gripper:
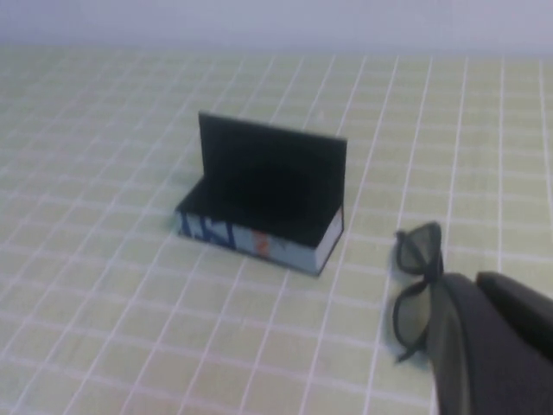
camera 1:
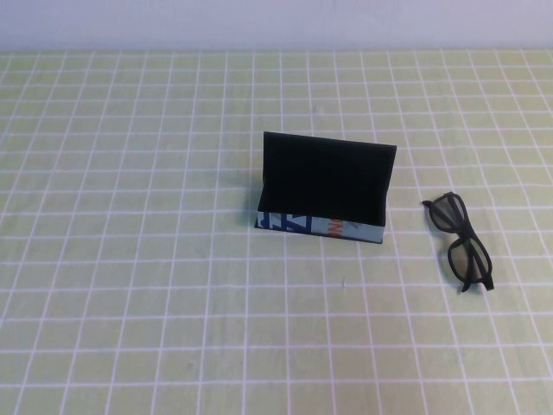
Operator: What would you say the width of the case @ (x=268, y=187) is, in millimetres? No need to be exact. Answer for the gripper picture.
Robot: 158 mm
